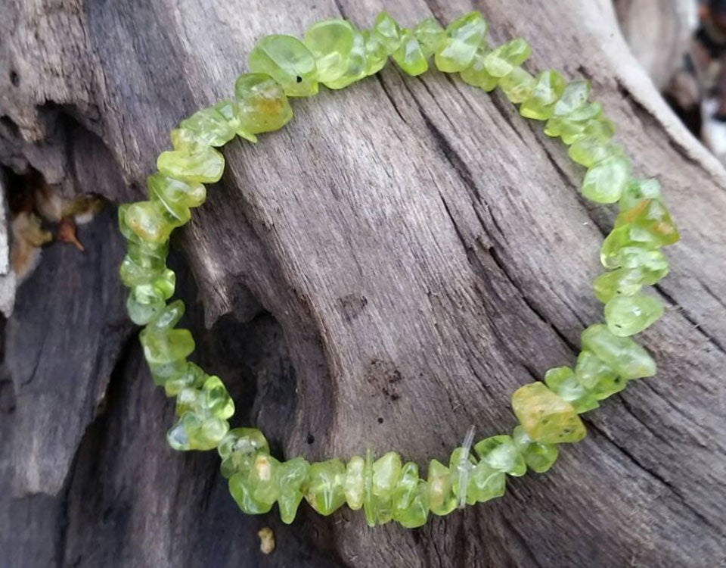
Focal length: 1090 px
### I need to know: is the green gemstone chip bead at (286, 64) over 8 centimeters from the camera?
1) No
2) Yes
2

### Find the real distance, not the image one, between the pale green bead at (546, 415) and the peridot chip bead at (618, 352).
1.2 centimeters

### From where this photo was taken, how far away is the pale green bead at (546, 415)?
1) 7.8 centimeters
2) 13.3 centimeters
2

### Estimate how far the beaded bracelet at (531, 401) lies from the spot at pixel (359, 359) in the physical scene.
2.2 centimeters

